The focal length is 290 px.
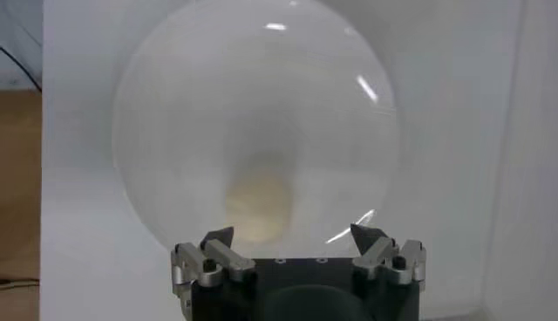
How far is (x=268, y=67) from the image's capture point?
0.319 m

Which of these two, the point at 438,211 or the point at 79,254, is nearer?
the point at 79,254

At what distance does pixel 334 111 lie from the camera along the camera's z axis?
34.5 centimetres

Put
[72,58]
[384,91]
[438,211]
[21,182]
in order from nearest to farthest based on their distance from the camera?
[72,58], [384,91], [438,211], [21,182]

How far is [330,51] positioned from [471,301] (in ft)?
1.447

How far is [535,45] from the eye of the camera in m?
0.418

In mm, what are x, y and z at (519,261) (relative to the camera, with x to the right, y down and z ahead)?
(369, 148, 441)

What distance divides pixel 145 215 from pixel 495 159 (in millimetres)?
485

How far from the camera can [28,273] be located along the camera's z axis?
0.956 metres

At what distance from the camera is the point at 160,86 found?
0.287m

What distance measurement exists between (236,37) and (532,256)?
21.29 inches

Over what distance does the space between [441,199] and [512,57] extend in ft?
0.768

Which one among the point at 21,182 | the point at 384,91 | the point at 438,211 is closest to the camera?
the point at 384,91

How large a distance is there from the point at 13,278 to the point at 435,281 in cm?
125.2

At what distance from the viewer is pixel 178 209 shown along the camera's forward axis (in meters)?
0.308

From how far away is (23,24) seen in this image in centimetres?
67.1

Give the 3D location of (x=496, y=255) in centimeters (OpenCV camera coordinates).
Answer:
(33.6, 13.9, 44.4)

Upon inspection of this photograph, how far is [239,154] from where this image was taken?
1.060 feet

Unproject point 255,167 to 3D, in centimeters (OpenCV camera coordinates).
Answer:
(-2.9, 0.2, 33.0)

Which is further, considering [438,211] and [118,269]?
[438,211]

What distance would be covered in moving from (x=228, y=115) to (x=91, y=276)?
0.732 ft

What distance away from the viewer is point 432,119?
1.283 feet

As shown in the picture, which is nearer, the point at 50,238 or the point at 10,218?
the point at 50,238
